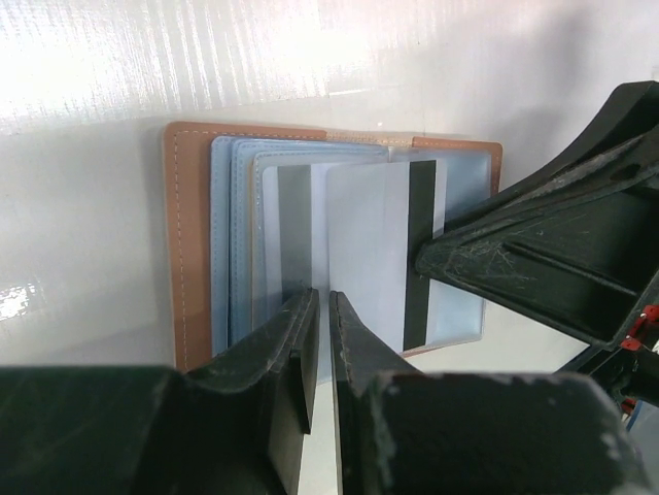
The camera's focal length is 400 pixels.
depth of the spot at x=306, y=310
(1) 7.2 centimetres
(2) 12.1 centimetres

(2) 12.1 centimetres

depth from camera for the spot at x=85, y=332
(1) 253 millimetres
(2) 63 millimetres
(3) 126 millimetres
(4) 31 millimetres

(3) 126 millimetres

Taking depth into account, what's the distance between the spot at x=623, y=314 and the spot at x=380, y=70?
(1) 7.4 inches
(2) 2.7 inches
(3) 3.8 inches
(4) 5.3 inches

(4) 5.3 inches

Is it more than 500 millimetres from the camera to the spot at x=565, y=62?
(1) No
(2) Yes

(1) No

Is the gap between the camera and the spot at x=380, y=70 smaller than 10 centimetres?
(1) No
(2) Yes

(1) No

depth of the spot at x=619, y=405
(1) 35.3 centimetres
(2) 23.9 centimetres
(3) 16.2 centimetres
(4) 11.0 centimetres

(1) 35.3 centimetres

